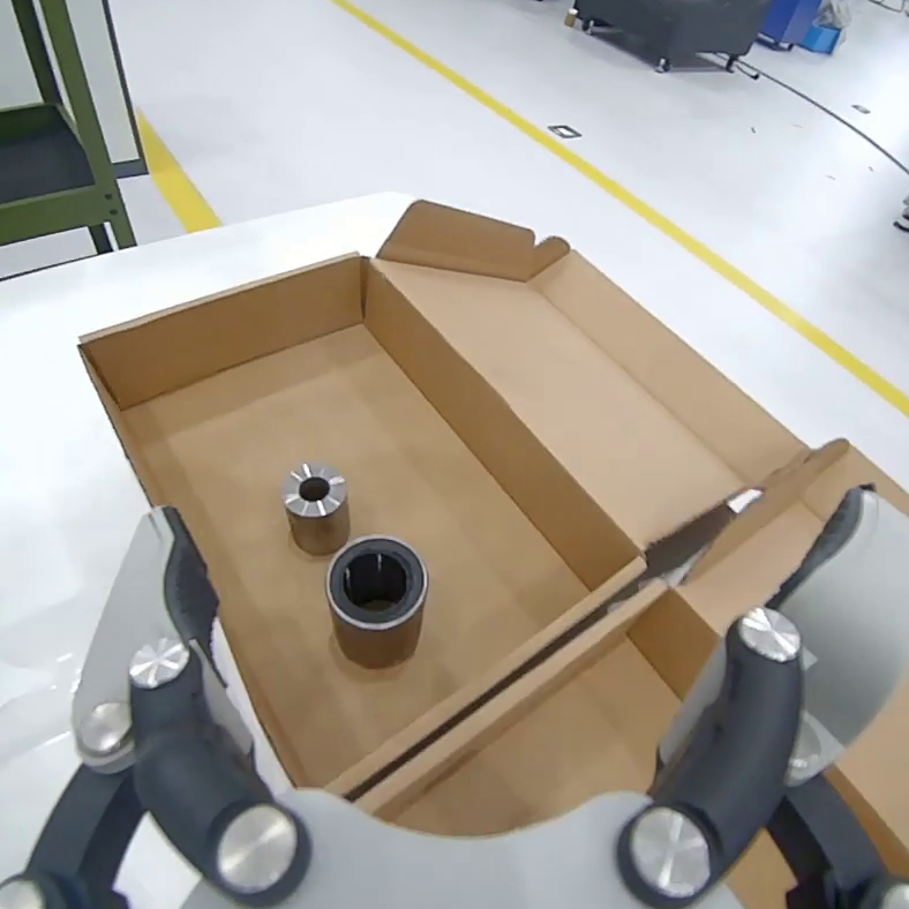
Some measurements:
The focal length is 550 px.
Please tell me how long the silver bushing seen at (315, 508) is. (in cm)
5.8

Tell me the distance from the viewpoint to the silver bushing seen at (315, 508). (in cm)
32.0

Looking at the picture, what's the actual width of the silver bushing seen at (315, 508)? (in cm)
3.4

